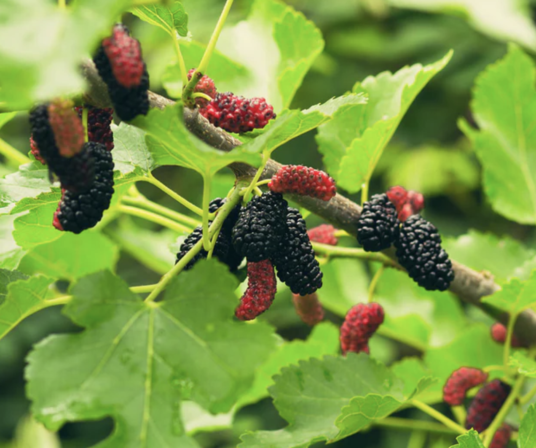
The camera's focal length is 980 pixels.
- Check: the green leaf seen at column 372, row 123 nearer than 70cm to camera? (yes/no)
- Yes.
- Check: the unripe red mulberry seen at column 238, row 112 nearer than 10cm to camera? (yes/no)
- No.
- Check: the mulberry seen at column 123, row 73 nearer than 50cm to camera? (yes/no)
- Yes.
- Check: pixel column 29, row 69 nearer than 30cm to camera? (yes/no)
- Yes.
